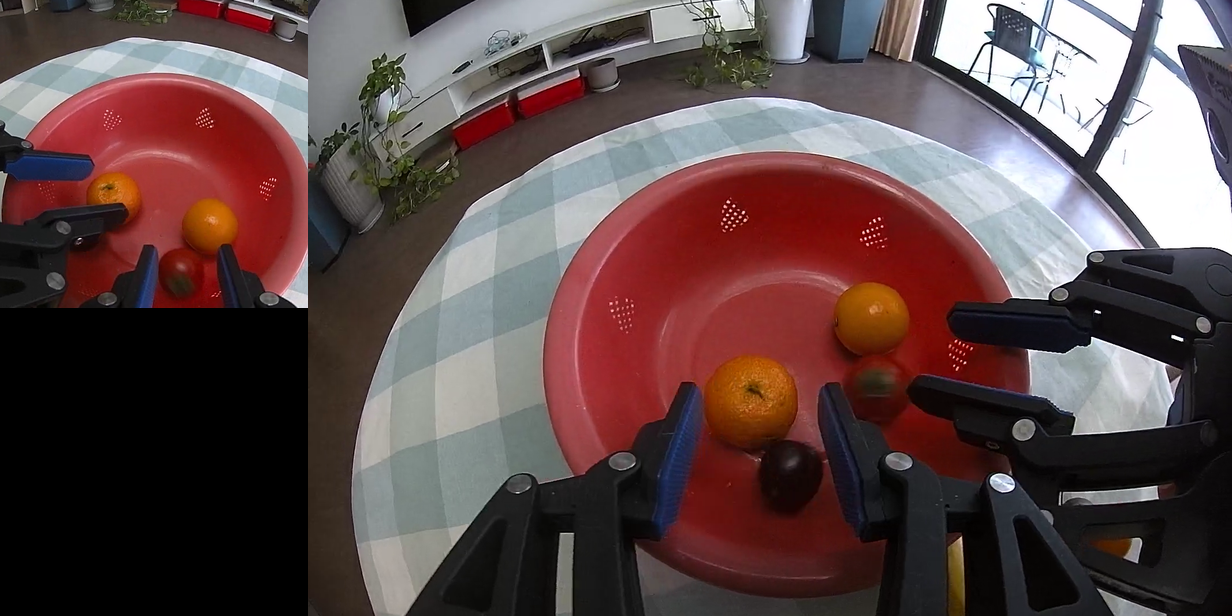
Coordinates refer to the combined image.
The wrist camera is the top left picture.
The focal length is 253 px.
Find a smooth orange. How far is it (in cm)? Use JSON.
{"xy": [210, 226], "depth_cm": 15.2}
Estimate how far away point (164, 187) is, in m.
0.198
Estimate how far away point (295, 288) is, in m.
0.160
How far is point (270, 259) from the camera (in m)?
0.127
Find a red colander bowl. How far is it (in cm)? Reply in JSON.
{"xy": [165, 79], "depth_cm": 19.0}
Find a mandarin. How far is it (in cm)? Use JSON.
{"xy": [113, 195], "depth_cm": 15.9}
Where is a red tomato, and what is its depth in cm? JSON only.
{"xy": [181, 273], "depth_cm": 12.9}
